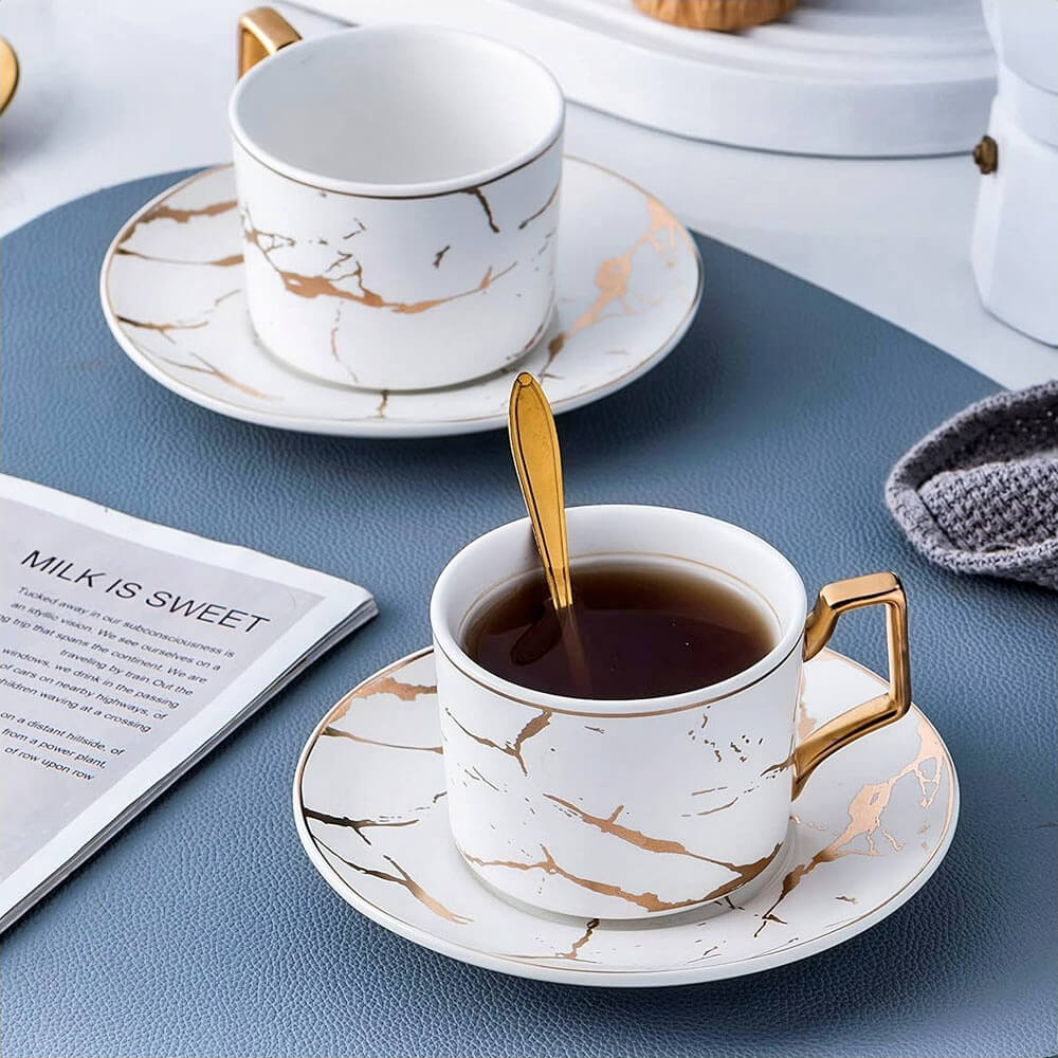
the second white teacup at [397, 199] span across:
92 millimetres
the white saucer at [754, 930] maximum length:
141 millimetres
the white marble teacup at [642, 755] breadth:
88 millimetres
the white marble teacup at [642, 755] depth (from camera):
485 millimetres
